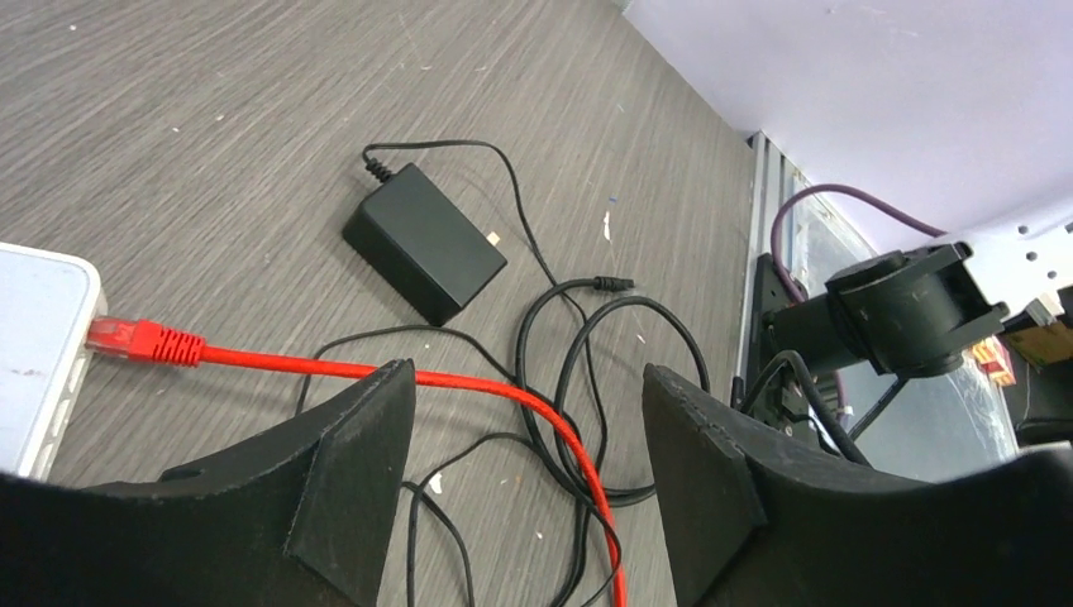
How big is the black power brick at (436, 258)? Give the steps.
True size: about 7.0 cm
Opposite edges: (371, 193), (474, 296)
Apparent size = sqrt((474 - 371)^2 + (296 - 193)^2) = 146 px
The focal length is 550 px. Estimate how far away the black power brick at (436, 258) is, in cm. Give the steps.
Depth = focal length * true size / apparent size = 550 * 7.0 / 146 = 26.4 cm
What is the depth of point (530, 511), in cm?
28.1
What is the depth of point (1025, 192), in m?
0.614
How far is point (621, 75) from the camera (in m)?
0.517
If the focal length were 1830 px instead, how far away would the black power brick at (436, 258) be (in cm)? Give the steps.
Depth = focal length * true size / apparent size = 1830 * 7.0 / 146 = 87.7 cm
